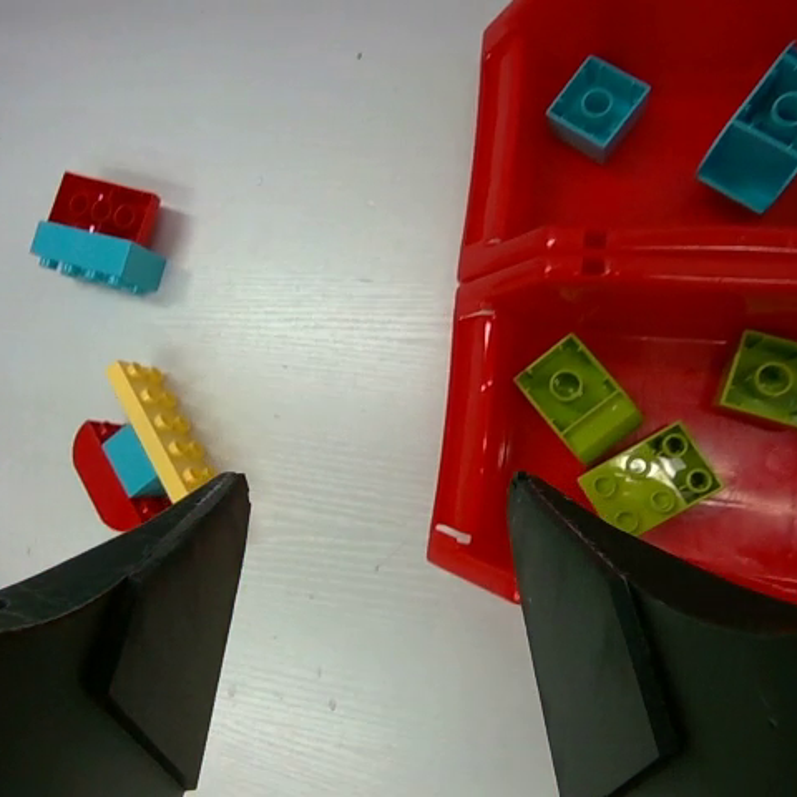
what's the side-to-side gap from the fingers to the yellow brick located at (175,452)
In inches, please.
Left 4 in
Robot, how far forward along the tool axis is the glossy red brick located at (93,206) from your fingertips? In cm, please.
23 cm
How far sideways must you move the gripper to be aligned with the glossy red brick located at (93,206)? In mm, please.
Left 155 mm
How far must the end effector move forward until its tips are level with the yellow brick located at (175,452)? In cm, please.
10 cm
